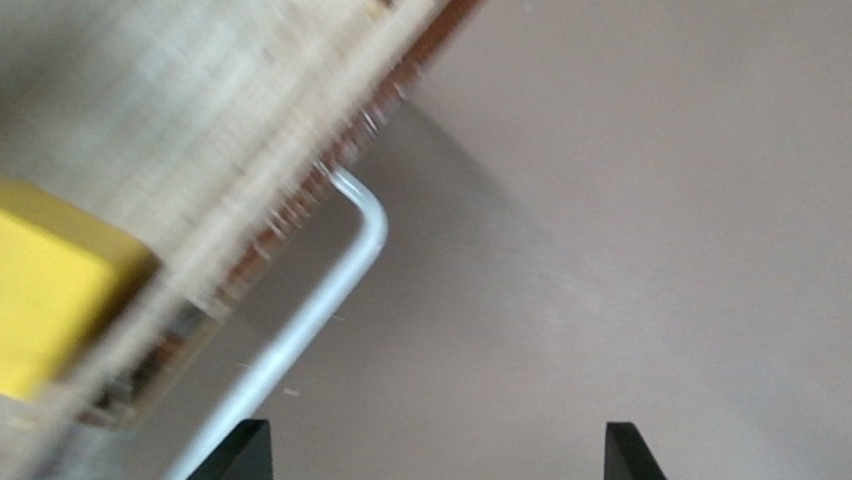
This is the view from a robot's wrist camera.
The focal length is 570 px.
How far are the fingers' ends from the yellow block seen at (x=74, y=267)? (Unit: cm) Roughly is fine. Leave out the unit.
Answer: 12
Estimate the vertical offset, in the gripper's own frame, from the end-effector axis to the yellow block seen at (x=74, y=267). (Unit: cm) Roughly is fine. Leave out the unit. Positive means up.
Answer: 5
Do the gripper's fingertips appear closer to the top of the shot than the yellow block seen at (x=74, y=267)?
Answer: no
